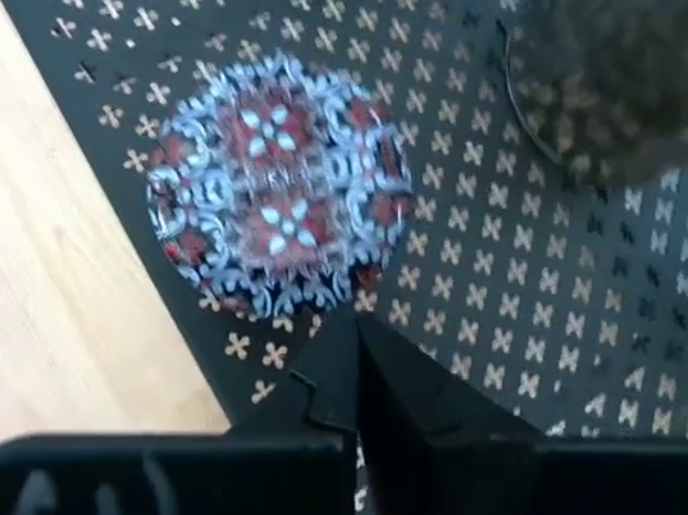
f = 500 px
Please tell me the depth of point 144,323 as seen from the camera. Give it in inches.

10.7 inches

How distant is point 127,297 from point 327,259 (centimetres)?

20.0 centimetres

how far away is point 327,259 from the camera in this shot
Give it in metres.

0.110 metres

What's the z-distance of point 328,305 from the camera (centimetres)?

11.1 centimetres

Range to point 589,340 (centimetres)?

16.4 centimetres

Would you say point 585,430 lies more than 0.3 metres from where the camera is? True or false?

false

